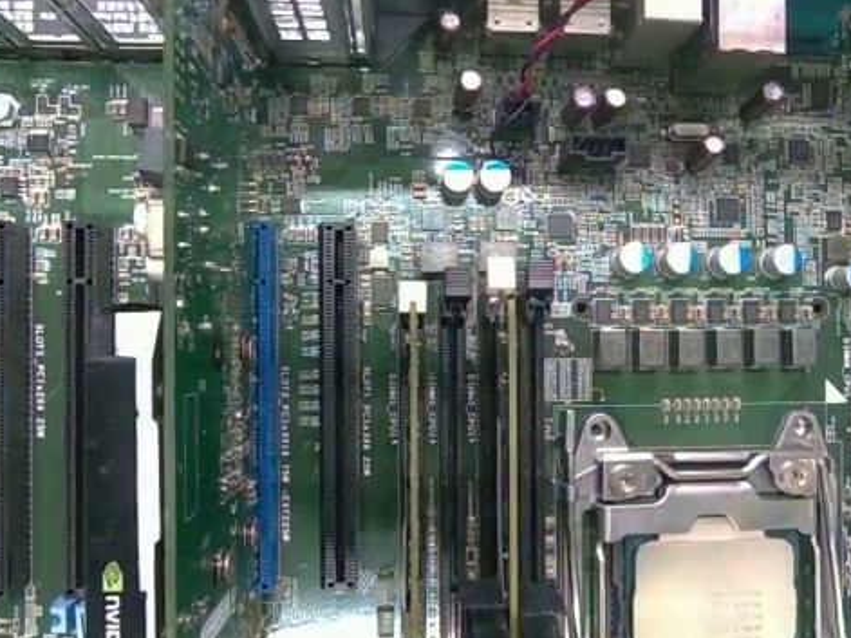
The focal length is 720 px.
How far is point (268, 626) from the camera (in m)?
0.181
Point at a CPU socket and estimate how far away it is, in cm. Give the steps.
Location: (712, 573)
Edges: (568, 562), (839, 560)
Span in pixels = sqrt((839 - 568)^2 + (562 - 560)^2) = 271 px
Actual span: about 7.4 cm
Depth = focal length * actual span / span in pixels = 720 * 7.4 / 271 = 19.7 cm
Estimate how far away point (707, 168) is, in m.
0.193
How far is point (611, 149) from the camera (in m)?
0.182
